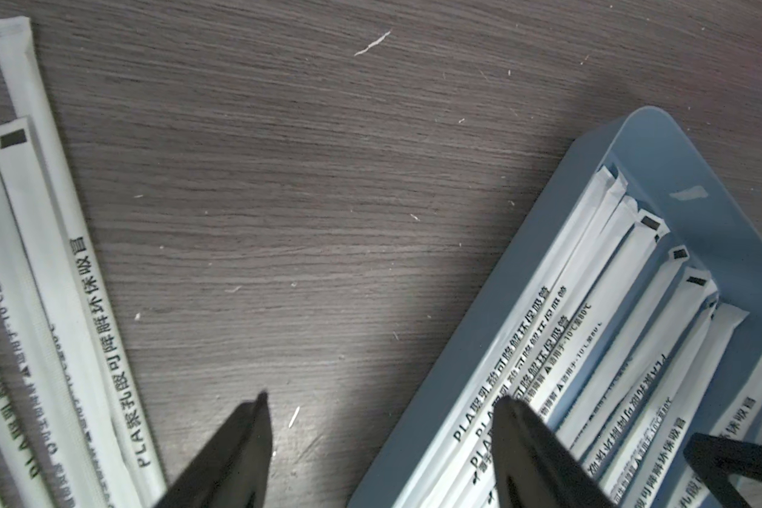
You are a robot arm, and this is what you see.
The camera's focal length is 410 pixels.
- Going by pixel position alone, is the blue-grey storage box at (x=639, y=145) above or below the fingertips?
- Above
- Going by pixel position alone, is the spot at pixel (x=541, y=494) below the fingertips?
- Yes
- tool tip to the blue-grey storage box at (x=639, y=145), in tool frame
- Right: 0.153 meters, up: 0.009 meters and forward: 0.157 meters
